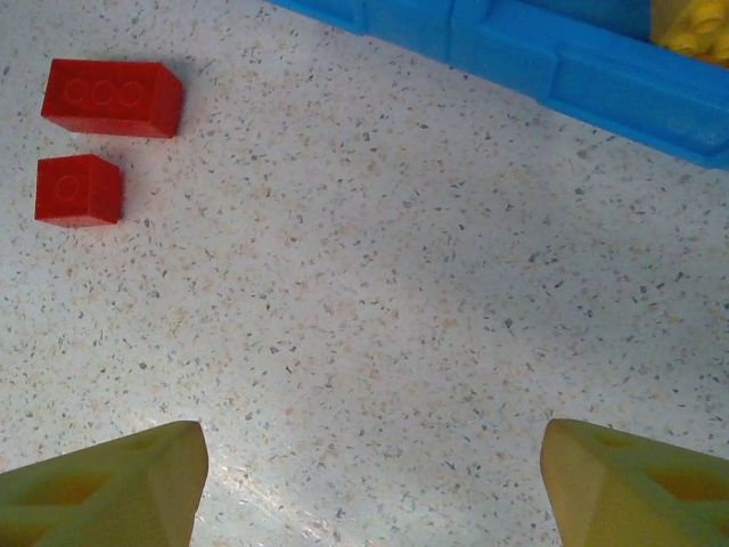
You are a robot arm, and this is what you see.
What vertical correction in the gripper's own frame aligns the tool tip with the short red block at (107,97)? 0.056 metres up
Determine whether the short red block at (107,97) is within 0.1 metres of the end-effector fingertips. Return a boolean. False
